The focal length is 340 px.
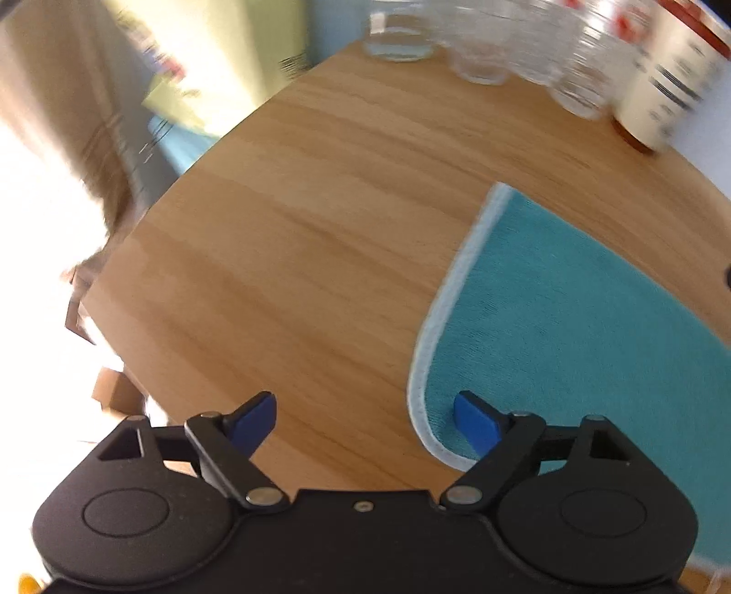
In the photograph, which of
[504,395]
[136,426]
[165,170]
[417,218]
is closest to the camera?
[136,426]

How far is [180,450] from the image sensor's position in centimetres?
8.3

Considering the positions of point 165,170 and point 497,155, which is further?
point 165,170

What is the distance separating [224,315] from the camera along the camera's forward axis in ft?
0.639

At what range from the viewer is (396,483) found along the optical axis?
162mm

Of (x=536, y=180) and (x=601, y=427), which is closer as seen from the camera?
(x=601, y=427)

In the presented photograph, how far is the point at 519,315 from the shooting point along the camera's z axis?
18.5cm

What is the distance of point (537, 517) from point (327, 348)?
15.0cm

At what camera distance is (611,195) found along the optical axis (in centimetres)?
22.6

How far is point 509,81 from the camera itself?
0.915ft

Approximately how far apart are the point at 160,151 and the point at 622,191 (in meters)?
0.669

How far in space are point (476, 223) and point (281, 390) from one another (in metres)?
0.160

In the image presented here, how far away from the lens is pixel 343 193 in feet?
0.732

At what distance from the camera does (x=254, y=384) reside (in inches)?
7.11

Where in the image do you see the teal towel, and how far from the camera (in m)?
[585,328], 0.182 m

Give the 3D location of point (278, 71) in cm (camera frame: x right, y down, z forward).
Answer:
(-9.6, -25.0, 27.8)

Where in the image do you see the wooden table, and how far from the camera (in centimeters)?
(293, 237), 21.2 centimeters

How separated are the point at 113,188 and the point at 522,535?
83.7 centimetres

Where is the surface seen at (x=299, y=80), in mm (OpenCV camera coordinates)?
(-72, -233, 277)
